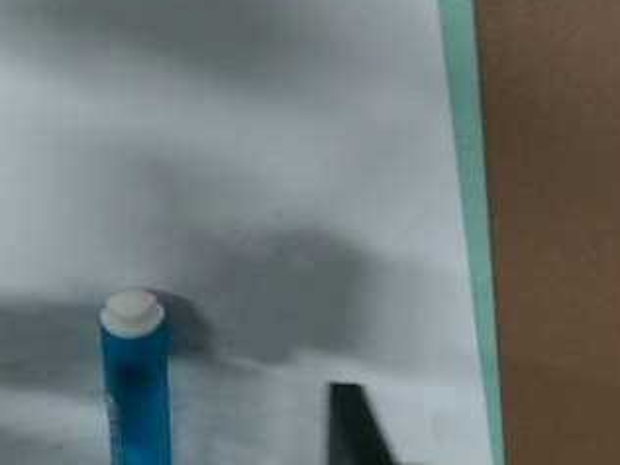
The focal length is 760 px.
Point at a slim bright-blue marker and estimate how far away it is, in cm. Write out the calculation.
Pixel: (136, 450)
Edge pixels: (110, 448), (171, 446)
Size in pixels = √((171 - 110)² + (448 - 446)²) = 61 px
Real size ≈ 1.5 cm
Distance from the camera = focal length × real size / size in pixels = 760 × 1.5 / 61 = 18.7 cm
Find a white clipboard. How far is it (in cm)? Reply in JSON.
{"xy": [67, 18], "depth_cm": 16.6}
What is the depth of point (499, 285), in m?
0.189
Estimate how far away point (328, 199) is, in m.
0.180
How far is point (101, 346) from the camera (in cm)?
19.2
